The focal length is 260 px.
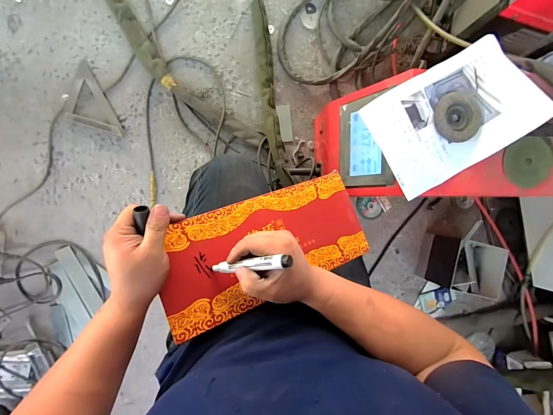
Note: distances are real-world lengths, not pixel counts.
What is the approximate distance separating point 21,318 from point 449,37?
4.666ft

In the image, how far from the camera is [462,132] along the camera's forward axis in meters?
0.515

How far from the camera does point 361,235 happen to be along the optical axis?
17.79 inches

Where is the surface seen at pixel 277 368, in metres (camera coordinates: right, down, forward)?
(0.002, 0.166, 0.267)

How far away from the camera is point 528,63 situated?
1.719 feet

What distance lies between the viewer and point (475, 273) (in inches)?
32.92

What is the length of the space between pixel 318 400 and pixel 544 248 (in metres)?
0.959

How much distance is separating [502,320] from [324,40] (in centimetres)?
119.4

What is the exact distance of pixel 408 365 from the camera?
1.066 ft

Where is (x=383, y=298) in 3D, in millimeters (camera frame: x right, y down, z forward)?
(151, 129, 366)

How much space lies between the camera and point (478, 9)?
64.1 centimetres

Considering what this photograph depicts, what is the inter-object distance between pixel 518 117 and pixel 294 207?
444 millimetres

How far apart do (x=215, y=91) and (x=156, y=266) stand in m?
0.678

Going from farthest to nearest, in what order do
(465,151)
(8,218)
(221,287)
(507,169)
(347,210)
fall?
(8,218) → (507,169) → (465,151) → (347,210) → (221,287)

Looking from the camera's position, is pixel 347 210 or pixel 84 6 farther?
pixel 84 6

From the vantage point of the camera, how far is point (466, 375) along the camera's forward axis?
0.297 m

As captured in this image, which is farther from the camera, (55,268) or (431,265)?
(431,265)

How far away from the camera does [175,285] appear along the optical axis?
0.341 m

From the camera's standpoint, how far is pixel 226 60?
32.66 inches

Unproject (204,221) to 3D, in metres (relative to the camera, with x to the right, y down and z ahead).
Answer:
(-0.102, 0.020, 0.369)

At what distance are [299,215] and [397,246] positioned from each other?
25.24 inches

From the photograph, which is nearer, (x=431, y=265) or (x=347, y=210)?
(x=347, y=210)

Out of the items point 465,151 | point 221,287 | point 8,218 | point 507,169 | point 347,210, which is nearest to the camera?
point 221,287
